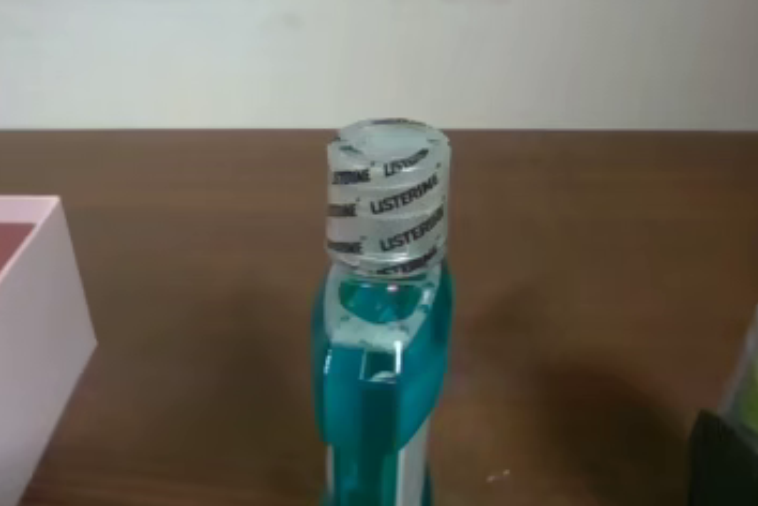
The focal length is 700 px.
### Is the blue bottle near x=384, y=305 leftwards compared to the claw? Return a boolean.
false

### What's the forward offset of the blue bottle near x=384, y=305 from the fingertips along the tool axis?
2.6 inches

